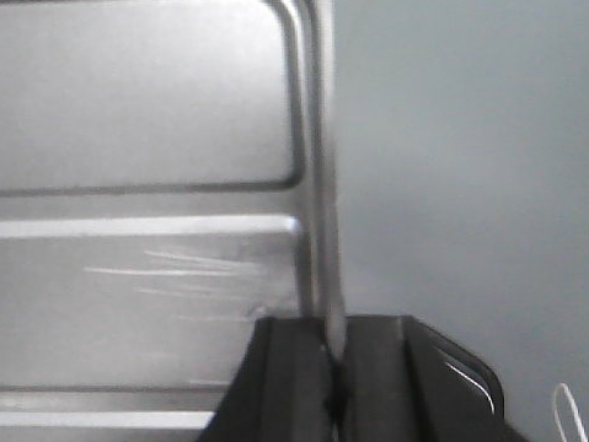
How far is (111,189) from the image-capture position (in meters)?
0.126

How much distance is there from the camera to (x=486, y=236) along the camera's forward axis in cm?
96.3

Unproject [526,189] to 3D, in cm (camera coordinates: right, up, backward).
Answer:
(36.8, 5.0, -94.6)

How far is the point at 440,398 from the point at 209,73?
2.80 inches

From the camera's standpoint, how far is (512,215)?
37.56 inches

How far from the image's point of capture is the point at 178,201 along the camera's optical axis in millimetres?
125

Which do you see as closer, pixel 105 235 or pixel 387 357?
pixel 387 357

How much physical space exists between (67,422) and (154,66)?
3.30 inches

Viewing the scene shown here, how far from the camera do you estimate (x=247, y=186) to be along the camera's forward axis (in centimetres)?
12.2

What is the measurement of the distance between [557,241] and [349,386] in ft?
3.137

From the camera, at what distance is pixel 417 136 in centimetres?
95.4

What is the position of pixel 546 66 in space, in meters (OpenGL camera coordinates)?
(0.394, 0.241, -0.926)

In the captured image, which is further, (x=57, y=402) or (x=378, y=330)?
(x=57, y=402)

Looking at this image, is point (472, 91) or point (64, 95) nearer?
point (64, 95)

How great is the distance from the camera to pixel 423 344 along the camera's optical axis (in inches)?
4.00

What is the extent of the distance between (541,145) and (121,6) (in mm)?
926

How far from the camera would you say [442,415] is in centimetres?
8.1
